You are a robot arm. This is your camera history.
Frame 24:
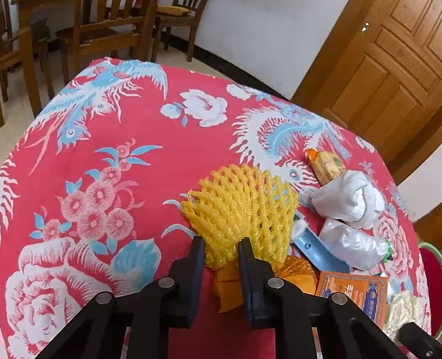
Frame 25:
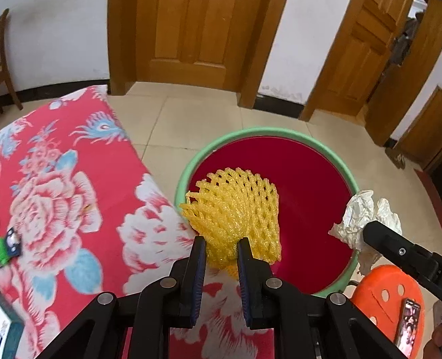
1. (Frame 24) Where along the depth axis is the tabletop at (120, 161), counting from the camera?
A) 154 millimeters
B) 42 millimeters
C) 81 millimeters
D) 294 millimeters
A
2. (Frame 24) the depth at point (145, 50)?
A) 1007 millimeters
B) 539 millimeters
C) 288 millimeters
A
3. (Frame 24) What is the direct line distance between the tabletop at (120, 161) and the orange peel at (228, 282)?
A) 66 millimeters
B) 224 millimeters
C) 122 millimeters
C
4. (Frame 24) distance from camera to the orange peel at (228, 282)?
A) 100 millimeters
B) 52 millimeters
A
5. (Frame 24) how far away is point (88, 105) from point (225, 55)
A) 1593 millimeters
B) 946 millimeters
A
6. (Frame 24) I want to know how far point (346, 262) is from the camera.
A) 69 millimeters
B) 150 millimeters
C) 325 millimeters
B
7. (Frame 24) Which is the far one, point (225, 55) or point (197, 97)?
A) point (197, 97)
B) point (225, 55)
B
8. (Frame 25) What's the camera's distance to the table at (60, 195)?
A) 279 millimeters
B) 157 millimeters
B
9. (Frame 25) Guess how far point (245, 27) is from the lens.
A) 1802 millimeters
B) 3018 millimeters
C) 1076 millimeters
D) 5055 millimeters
C
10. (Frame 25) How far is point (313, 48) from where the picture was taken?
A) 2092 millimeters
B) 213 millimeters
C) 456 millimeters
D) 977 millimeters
D
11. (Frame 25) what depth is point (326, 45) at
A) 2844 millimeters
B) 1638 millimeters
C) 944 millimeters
C
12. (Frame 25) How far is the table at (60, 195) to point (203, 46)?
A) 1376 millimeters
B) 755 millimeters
A
